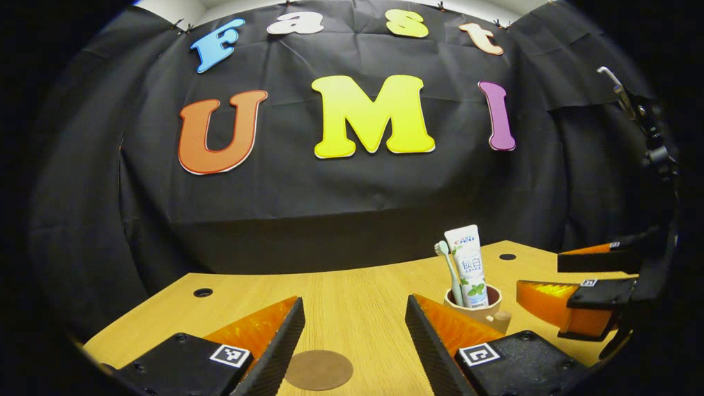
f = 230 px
[request] Say the depth of pixel (494,274). [centimetres] Round it. Answer in JSON.
[reply] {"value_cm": 42}
[request] Given pixel (401,45) and the coaster @ (318,370), return the one farther from the camera. Answer in JSON.
[reply] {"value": "pixel (401,45)"}
[request] Depth to pixel (252,326), please. [centimetres] Round it. Answer in JSON.
[reply] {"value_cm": 9}
[request] Depth to pixel (209,265), please. [centimetres] Round it. Answer in JSON.
[reply] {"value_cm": 54}
[request] For pixel (287,292) and pixel (422,333), whose distance to the camera is larger? Answer in JSON.
[reply] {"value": "pixel (287,292)"}
[request] Find the distance between pixel (379,321) and the camera. [centimetres] Round it. Answer in JSON.
[reply] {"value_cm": 32}
